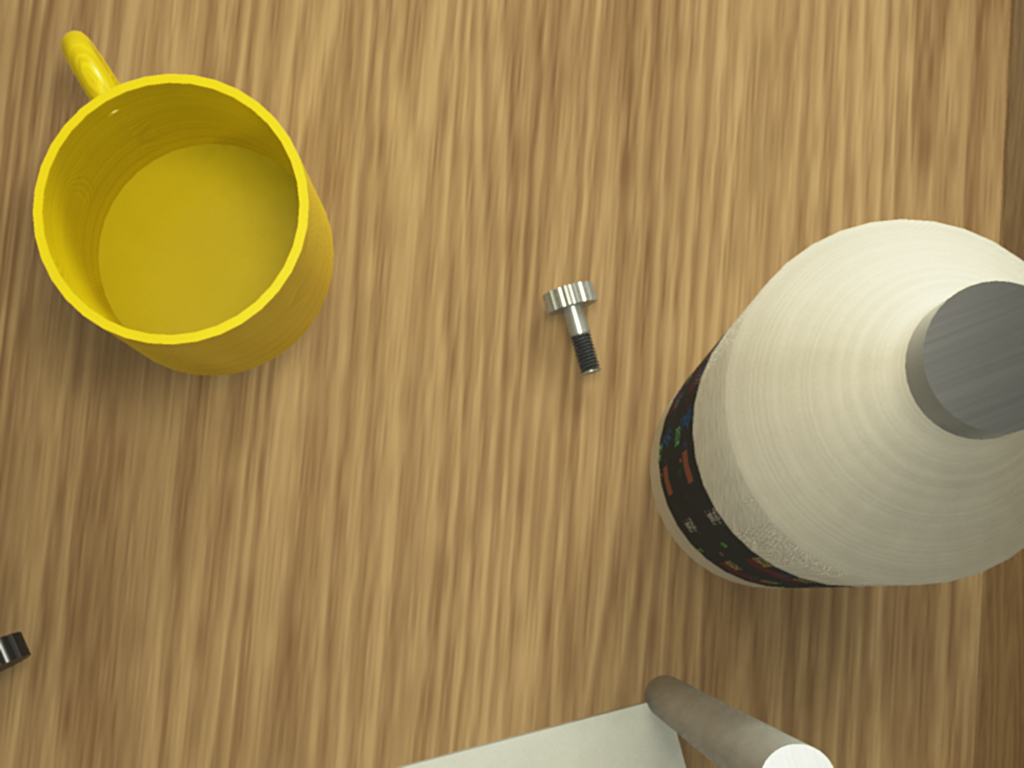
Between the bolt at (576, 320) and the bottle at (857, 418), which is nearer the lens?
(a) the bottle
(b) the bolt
a
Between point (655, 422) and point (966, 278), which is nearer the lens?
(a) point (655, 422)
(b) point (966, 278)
b
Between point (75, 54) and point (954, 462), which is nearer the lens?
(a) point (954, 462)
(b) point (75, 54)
a
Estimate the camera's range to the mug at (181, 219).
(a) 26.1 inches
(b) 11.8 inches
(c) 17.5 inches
a
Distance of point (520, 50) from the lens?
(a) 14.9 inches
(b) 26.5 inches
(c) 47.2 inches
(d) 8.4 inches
b
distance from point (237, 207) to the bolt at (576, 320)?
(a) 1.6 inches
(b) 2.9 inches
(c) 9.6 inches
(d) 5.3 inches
d
